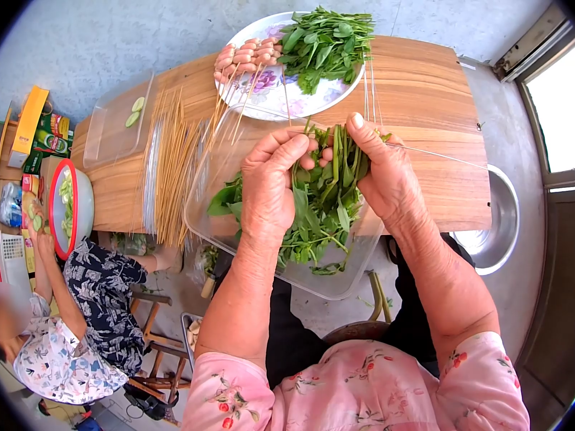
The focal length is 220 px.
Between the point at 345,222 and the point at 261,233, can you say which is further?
the point at 345,222

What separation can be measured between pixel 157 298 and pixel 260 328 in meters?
0.863

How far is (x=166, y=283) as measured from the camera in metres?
0.868

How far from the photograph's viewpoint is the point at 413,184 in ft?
0.629

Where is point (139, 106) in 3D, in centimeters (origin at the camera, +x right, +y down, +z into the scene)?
(-46.8, -33.9, 51.4)

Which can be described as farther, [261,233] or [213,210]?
[213,210]

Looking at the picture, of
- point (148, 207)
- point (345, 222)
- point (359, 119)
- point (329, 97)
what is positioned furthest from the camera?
point (148, 207)

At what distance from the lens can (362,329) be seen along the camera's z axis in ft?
1.416

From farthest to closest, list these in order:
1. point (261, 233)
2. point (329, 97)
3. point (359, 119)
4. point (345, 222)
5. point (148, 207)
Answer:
point (148, 207) → point (329, 97) → point (345, 222) → point (261, 233) → point (359, 119)

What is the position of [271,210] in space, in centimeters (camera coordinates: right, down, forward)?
(-1.6, -0.5, 22.5)

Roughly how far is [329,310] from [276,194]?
0.641 meters

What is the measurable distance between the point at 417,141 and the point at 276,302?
0.420 meters

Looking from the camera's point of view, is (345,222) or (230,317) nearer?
(230,317)

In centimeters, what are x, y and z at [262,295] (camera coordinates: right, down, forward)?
(-3.1, 9.6, 25.0)

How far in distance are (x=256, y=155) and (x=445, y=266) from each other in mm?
244

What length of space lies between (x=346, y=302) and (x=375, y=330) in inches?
11.80

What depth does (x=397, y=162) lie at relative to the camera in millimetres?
187

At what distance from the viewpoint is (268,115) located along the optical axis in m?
0.395

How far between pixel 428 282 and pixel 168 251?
2.730 feet

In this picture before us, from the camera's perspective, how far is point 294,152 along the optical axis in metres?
0.217

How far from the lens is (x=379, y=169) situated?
19.6 cm

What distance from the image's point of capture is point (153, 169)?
50.5 cm

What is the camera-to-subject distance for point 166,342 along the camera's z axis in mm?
835
